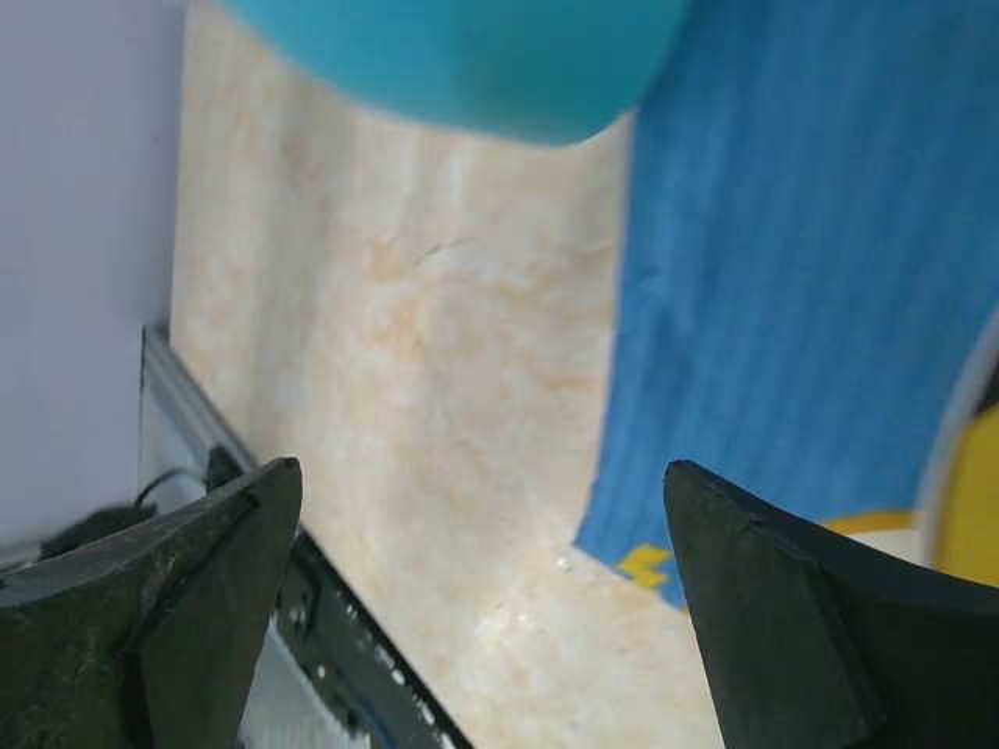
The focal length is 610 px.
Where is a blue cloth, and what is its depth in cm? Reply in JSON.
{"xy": [809, 272], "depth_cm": 18.7}
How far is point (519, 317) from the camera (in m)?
0.299
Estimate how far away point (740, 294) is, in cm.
20.2
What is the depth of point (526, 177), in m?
0.282
